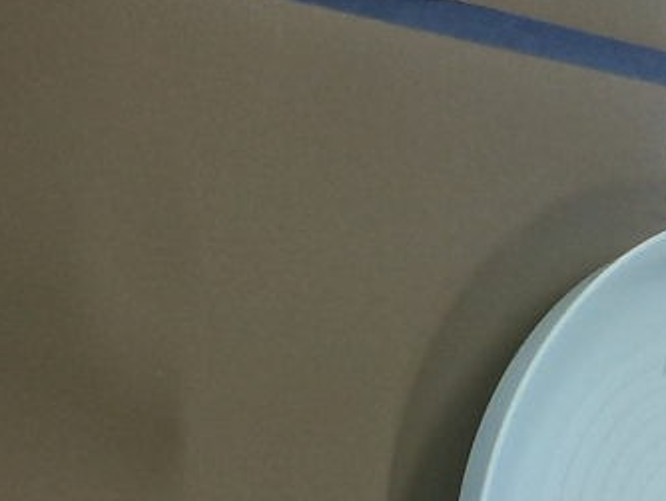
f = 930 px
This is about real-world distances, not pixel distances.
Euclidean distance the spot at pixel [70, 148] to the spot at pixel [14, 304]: 35mm
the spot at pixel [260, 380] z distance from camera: 216mm
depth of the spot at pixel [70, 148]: 196mm
